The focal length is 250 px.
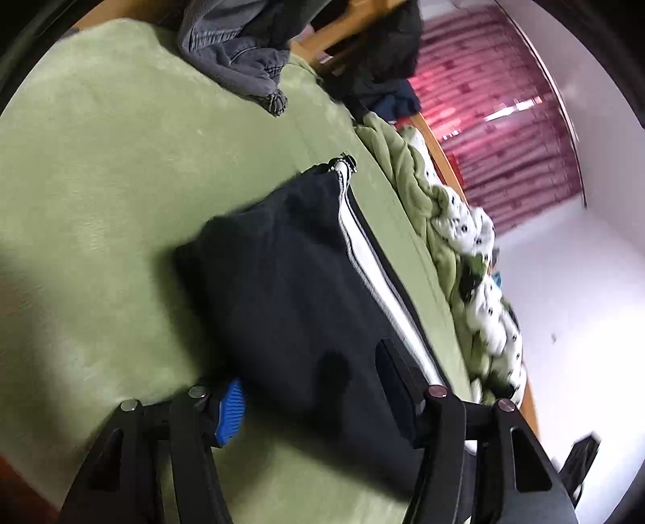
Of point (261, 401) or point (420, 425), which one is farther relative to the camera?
point (261, 401)

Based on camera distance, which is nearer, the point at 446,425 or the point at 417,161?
the point at 446,425

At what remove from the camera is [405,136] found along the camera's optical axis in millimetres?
794

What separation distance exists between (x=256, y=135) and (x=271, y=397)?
0.670ft

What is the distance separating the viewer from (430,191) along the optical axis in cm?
74.5

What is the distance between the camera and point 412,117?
32.91 inches

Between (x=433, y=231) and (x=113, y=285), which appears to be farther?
(x=433, y=231)

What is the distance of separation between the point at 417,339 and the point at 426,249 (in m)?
0.606

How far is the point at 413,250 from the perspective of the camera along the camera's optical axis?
618mm

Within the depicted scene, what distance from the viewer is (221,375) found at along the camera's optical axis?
0.091m

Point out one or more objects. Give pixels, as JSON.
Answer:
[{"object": "pants", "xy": [290, 282]}]

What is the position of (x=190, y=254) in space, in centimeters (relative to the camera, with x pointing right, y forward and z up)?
(-5.7, 9.9, 1.1)

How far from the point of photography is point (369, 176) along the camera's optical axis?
540 millimetres

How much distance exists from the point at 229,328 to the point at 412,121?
1115 mm

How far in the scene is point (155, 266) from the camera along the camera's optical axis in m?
0.083

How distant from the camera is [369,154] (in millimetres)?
687

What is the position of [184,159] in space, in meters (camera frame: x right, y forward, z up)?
(-0.074, 0.110, 0.066)

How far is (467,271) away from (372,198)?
612mm
